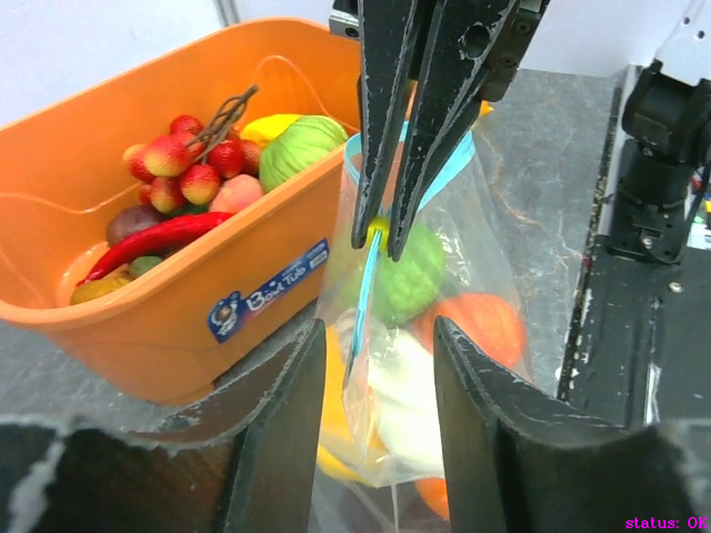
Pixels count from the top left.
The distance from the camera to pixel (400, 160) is 167 mm.
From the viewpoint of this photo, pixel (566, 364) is 402 mm away.
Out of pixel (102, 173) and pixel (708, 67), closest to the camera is pixel (708, 67).
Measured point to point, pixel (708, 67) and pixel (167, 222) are 488 mm apart.
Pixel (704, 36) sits 366 mm from the camera.
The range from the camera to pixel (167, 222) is 461 mm.
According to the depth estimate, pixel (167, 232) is 457 mm from the camera.
